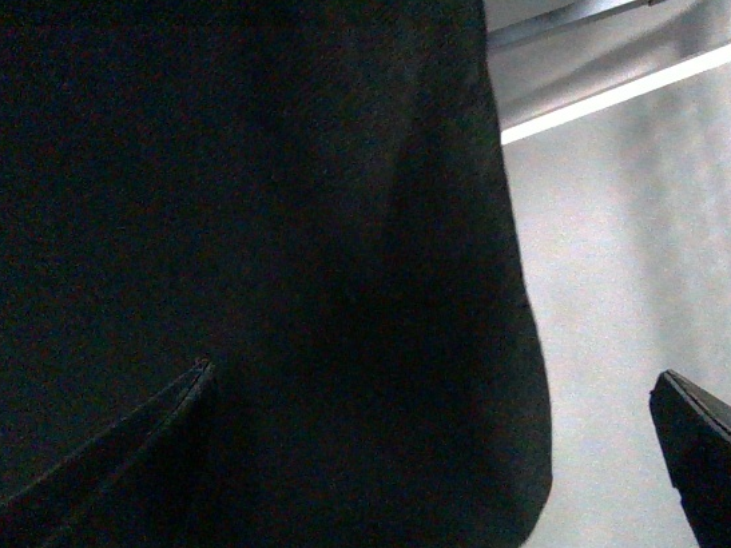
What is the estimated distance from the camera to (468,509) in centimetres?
11.6

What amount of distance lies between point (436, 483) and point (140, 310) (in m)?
0.074

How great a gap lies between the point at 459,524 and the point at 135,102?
112 millimetres

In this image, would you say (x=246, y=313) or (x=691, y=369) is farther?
(x=691, y=369)

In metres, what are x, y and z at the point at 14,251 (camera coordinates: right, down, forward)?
(-0.072, -0.005, 0.111)

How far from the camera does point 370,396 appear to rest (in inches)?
4.63

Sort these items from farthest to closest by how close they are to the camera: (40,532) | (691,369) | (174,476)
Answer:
(691,369)
(174,476)
(40,532)

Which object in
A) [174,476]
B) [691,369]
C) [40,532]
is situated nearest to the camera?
[40,532]

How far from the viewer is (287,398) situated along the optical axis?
4.50 inches

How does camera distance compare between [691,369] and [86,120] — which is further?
[691,369]

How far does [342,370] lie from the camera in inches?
4.57

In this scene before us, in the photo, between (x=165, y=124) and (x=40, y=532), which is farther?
(x=165, y=124)

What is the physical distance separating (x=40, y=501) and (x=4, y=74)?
0.271 feet

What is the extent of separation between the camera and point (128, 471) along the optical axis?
0.071 metres

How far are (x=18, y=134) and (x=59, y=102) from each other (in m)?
0.010

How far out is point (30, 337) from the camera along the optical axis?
0.113 meters

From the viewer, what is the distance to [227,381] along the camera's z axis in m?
0.112

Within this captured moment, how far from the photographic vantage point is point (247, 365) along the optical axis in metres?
0.113

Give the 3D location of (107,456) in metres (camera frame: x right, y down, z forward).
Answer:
(-0.035, 0.025, 0.073)

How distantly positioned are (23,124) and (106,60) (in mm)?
21

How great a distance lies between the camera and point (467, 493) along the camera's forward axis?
117 millimetres

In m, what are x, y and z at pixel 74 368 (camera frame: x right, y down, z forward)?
(-0.061, 0.020, 0.113)

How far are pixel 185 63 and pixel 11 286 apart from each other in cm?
5.8
